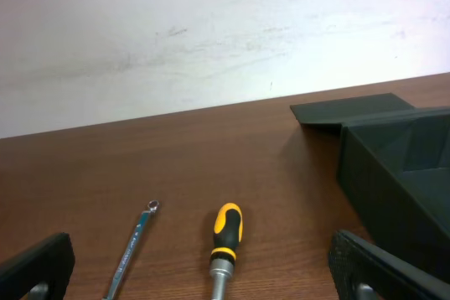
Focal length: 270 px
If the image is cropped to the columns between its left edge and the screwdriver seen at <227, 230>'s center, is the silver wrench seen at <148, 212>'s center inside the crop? Yes
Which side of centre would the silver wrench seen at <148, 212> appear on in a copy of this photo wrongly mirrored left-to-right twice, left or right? Left
